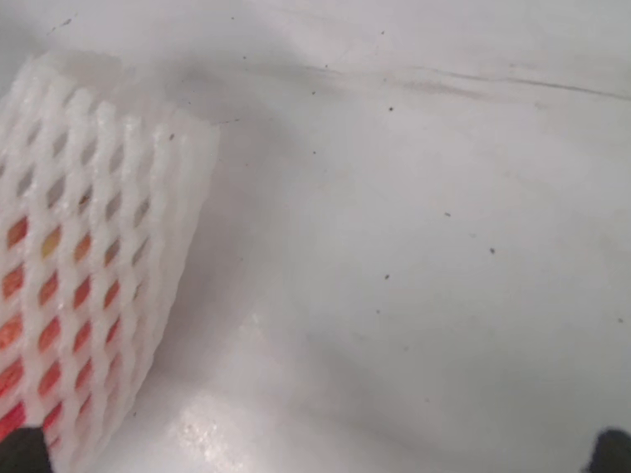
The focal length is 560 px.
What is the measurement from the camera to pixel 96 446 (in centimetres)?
13.8

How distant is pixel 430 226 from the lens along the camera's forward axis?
0.526 ft

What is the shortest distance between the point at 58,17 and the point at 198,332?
0.371 feet

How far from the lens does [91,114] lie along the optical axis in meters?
0.119

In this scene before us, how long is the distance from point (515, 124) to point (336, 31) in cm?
6.0

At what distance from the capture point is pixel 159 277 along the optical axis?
0.133 meters

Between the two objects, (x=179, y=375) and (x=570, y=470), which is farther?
(x=179, y=375)

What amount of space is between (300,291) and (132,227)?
2.28 inches

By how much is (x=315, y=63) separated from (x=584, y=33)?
0.079 meters

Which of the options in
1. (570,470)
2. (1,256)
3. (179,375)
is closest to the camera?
(1,256)

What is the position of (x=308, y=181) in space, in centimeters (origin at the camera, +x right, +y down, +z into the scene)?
(-0.2, -1.7, 16.8)

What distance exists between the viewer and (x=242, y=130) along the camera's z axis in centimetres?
17.2

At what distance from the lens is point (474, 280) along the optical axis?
6.21 inches

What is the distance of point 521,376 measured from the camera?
155mm

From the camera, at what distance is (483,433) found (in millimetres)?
156

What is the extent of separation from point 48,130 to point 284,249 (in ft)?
0.241

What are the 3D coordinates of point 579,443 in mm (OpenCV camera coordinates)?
(68, 48, 151)

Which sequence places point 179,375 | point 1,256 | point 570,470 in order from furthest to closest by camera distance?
1. point 179,375
2. point 570,470
3. point 1,256

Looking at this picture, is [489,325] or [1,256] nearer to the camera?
[1,256]

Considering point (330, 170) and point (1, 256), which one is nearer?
point (1, 256)

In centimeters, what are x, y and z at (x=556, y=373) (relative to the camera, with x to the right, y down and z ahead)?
(6.4, 3.2, 15.3)

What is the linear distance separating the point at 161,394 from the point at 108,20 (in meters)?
0.115

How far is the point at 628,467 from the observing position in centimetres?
9.1
